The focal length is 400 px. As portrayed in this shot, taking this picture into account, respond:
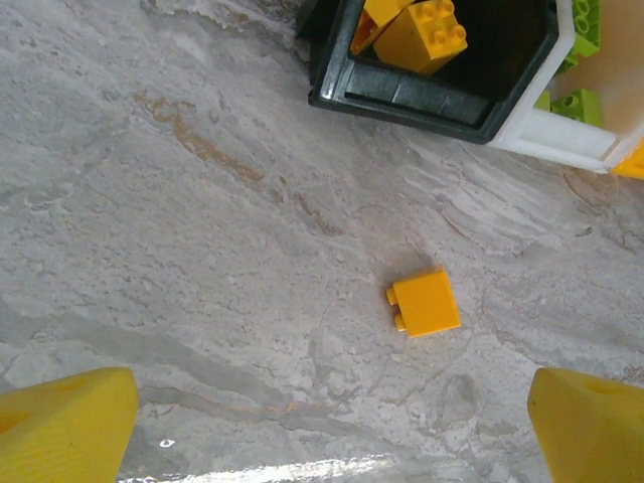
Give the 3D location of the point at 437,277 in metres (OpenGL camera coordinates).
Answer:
(0.060, -0.019, -0.216)

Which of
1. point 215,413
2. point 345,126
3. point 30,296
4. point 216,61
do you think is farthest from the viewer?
point 345,126

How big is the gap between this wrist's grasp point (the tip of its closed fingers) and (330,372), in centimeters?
12.2

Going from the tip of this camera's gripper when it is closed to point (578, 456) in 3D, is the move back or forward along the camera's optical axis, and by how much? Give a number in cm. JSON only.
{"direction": "back", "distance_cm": 1.7}

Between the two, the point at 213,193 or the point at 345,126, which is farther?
the point at 345,126

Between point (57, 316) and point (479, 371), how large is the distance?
0.769 ft

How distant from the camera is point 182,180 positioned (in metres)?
0.19

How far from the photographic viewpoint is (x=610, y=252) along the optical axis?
32.8 cm

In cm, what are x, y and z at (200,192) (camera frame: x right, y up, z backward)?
(-6.2, 2.4, -19.4)

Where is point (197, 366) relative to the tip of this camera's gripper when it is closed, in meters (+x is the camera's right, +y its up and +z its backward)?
(-0.061, -0.023, -0.090)

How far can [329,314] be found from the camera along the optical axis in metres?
0.21

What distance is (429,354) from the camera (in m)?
0.24

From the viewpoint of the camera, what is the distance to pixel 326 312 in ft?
0.70

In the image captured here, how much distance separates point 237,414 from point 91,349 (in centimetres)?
7.2

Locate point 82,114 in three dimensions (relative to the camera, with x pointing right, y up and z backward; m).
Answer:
(-0.111, 0.058, -0.177)

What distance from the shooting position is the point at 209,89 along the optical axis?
0.20m

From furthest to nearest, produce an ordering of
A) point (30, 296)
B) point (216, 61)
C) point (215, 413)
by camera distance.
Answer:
point (216, 61) > point (215, 413) > point (30, 296)

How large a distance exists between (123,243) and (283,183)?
0.275 feet

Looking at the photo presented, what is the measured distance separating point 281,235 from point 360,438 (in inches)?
4.61

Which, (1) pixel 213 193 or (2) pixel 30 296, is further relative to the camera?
(1) pixel 213 193

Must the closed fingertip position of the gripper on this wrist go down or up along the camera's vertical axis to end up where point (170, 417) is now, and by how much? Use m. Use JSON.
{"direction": "down", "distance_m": 0.043}

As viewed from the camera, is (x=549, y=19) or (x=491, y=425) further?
(x=491, y=425)

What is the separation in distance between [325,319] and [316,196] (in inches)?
2.66

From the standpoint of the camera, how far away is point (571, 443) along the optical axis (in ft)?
0.26

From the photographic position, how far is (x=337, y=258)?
0.22 meters

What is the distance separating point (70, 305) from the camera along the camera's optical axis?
0.17m

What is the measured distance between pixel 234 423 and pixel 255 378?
0.02m
